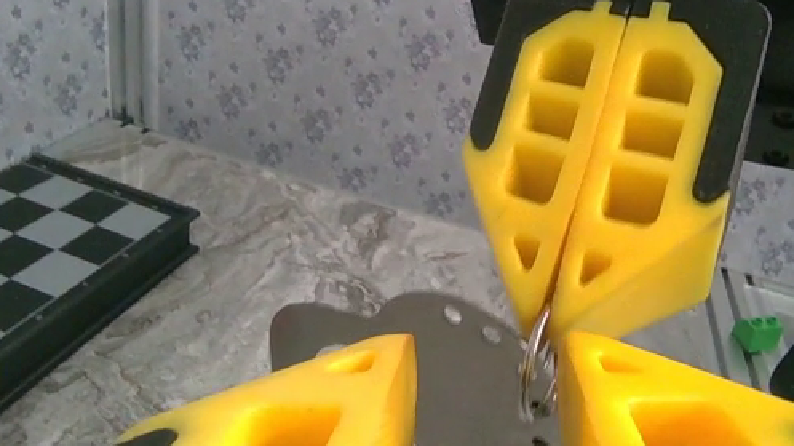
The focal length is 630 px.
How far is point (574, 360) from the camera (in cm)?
8.0
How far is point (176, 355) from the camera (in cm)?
47.1
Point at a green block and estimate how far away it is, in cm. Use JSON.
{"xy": [758, 336], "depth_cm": 61.3}
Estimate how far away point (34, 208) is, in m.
0.523
